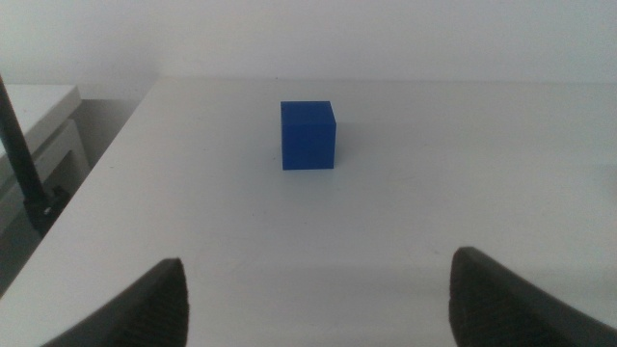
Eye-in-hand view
[request] How much farther from the viewer is point (413, 103) than point (257, 207), in mm? Return JSON.
[reply] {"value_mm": 181}
[request] Estimate depth: point (567, 275). Answer in mm. Return JSON.
[reply] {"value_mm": 322}
[request] Point (139, 189) and point (229, 220): distance, in mm? Return JSON.
[reply] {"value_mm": 100}
[request] How far does point (308, 197) sit from point (413, 103), in mm? Return JSON.
[reply] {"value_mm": 243}
[request] Can you tell me which is farther away, point (139, 189) or point (276, 303)? Return JSON.
[reply] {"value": "point (139, 189)"}
[request] the depth at point (229, 220), in mm? Return JSON.
[reply] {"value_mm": 372}
[request] I'd like to know the distance between point (276, 303) and point (257, 207). Answer in mm. Return JSON.
[reply] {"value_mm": 108}
